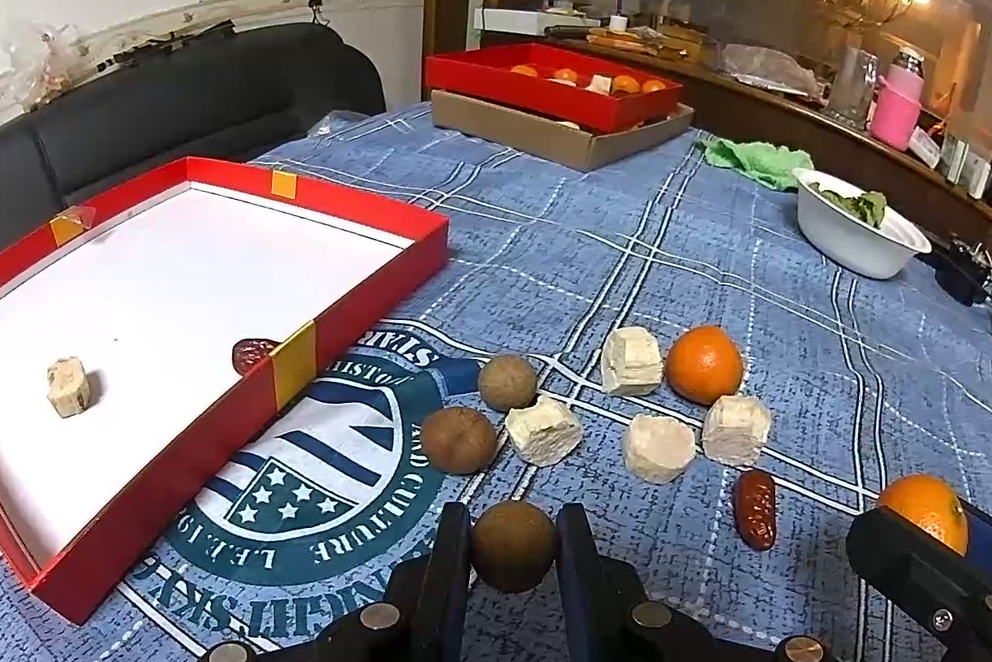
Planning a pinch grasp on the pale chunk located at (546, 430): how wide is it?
For the pale chunk located at (546, 430), the width is 0.9in.

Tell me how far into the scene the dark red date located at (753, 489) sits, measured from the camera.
In this image, the depth of the dark red date located at (753, 489) is roughly 6.5in.

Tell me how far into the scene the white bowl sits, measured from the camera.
Looking through the camera, the white bowl is about 12.6in away.

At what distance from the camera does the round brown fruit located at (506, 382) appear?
The round brown fruit located at (506, 382) has a depth from the camera of 7.4in.

